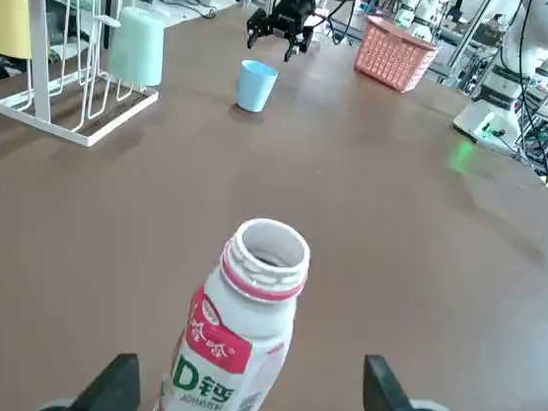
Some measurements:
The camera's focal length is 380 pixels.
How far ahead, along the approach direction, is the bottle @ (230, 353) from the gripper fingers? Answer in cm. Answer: About 2.4 cm
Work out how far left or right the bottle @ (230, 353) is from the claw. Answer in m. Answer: 0.013 m left
